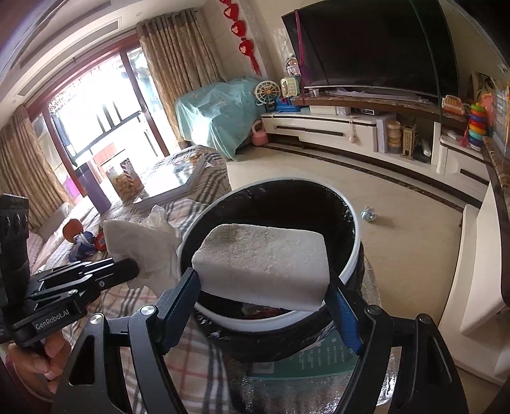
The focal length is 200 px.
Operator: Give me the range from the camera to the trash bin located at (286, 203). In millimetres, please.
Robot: 276
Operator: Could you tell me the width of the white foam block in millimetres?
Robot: 50
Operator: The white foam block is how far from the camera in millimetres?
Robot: 104
